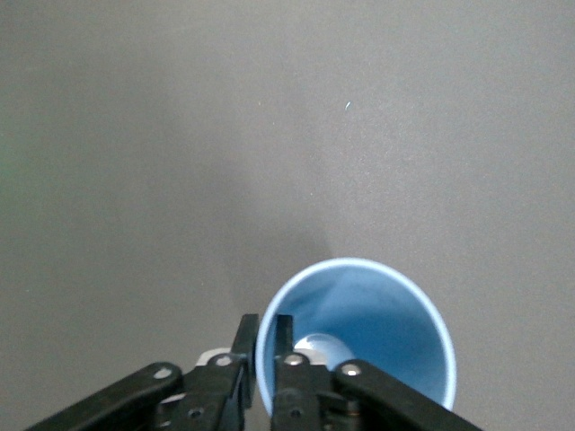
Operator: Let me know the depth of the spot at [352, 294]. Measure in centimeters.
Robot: Approximately 19.9 cm.
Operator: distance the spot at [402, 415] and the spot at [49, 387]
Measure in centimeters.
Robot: 27.7 cm or so.
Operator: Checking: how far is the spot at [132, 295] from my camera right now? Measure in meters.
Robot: Approximately 0.270 m.
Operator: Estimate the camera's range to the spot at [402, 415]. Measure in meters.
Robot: 0.091 m, roughly.
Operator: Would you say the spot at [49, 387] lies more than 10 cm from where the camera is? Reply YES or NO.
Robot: YES
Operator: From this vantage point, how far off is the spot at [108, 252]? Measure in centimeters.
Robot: Roughly 28.3 cm.
